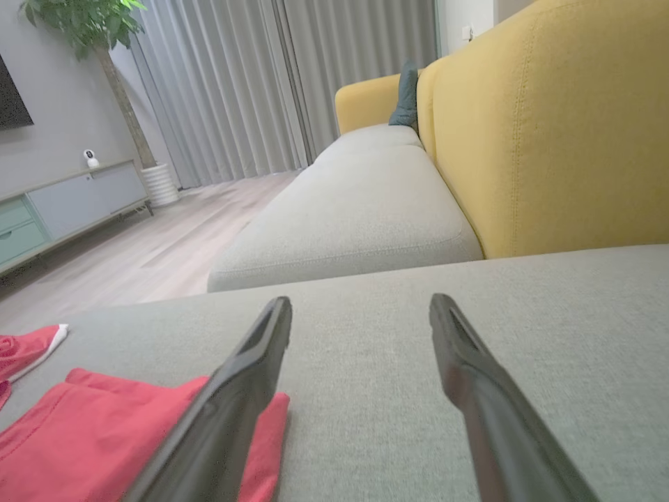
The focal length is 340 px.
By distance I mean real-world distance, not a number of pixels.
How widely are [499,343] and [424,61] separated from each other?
3.690 m

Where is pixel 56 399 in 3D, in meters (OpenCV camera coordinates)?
(-0.222, 0.118, 0.272)

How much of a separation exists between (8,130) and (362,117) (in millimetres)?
2456

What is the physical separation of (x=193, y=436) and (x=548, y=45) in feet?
1.865

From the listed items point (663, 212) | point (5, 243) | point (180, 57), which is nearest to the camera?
point (663, 212)

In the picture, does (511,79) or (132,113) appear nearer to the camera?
(511,79)

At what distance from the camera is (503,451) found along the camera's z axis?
0.059m

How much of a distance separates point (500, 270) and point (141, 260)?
2.092m

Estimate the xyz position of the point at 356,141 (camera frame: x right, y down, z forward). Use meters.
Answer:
(0.129, -0.625, 2.028)

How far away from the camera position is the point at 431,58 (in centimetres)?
334.5

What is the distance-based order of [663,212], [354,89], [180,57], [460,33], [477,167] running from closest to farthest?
[663,212], [477,167], [460,33], [354,89], [180,57]

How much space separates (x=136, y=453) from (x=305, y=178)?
1160mm

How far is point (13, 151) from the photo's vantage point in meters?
2.424

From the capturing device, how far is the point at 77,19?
2.852 meters

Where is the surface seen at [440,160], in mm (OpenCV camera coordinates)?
(388, -328, 1258)

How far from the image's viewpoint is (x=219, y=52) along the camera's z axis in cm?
361.7

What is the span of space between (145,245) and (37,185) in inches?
27.95

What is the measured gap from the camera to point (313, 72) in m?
3.559

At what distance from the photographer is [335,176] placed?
46.99 inches

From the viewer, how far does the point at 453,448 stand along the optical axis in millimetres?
207

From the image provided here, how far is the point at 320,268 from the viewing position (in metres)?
0.659

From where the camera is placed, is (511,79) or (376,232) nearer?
(511,79)

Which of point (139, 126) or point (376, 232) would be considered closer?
point (376, 232)
